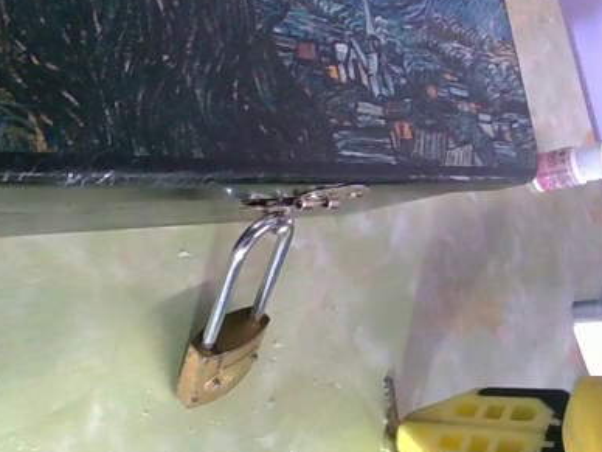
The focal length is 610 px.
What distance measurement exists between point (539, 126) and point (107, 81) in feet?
1.481

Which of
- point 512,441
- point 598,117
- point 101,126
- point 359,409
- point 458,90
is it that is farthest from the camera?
point 598,117

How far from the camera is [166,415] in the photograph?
19.8cm

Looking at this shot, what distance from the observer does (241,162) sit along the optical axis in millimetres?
121

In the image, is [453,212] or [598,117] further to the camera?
[598,117]

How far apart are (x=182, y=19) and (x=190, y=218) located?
85mm

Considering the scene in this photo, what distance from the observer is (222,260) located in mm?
226

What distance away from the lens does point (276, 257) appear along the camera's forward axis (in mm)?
185

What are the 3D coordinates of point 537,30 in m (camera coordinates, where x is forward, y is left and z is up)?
(0.530, -0.206, 0.171)

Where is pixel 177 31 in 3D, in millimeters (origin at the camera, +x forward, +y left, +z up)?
(113, 24, 37)

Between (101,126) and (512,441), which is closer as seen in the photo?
(101,126)

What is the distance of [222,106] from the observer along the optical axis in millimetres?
120

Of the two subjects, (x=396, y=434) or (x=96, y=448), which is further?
(x=396, y=434)

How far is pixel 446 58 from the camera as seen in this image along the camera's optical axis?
7.72 inches

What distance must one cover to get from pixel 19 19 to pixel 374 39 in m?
0.101

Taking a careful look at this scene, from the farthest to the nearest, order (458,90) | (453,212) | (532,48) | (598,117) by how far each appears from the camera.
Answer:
(598,117)
(532,48)
(453,212)
(458,90)

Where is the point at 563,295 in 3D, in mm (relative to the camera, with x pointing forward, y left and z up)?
(466, -193, -51)

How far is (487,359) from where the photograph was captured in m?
0.363

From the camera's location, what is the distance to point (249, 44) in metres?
0.128

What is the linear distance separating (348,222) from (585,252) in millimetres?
318

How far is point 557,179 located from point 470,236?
0.388 feet

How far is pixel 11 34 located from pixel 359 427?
0.224m

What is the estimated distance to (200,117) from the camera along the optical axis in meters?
0.115
